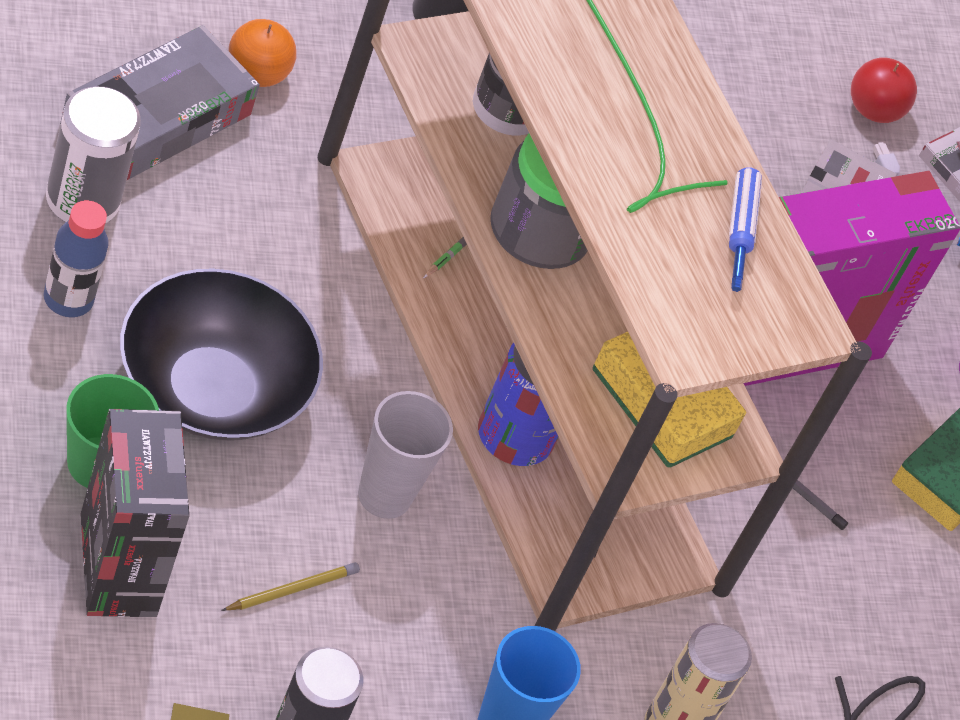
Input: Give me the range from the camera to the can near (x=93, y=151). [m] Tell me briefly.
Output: Roughly 2.7 m.
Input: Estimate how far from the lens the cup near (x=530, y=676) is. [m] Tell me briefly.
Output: Maybe 2.6 m.
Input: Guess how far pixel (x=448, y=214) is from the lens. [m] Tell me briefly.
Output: 2.9 m or so.
